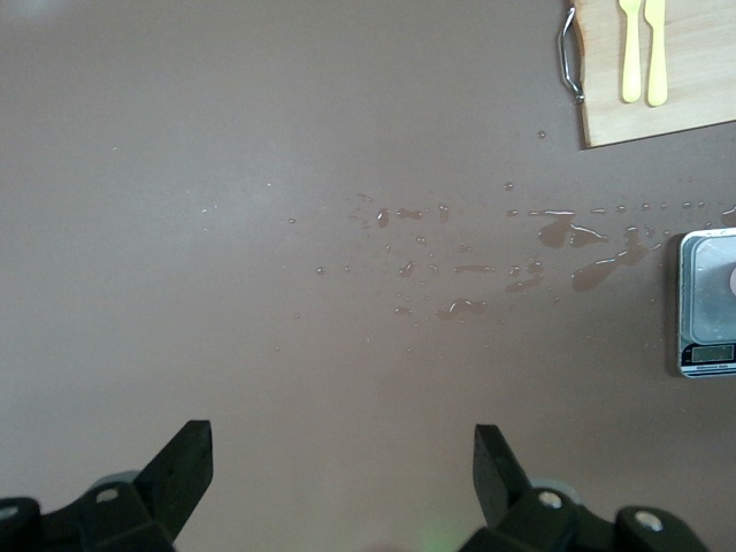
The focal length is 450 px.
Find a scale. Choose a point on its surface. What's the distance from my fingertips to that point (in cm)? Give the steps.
Where the fingertips would meet: at (343, 449), depth ≈ 16.4 cm
Scale: at (706, 281), depth ≈ 57.3 cm
Ahead = object depth - fingertip depth = 57.3 - 16.4 = 40.9 cm
Right of the fingertips ≈ 44.5 cm
Down from the fingertips ≈ -6.2 cm
Total distance = √(ahead² + right² + down²) = √(40.9² + 44.5² + (-6.2)²) = 60.8 cm
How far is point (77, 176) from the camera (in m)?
0.626
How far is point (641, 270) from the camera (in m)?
0.612
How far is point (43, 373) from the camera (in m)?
0.678
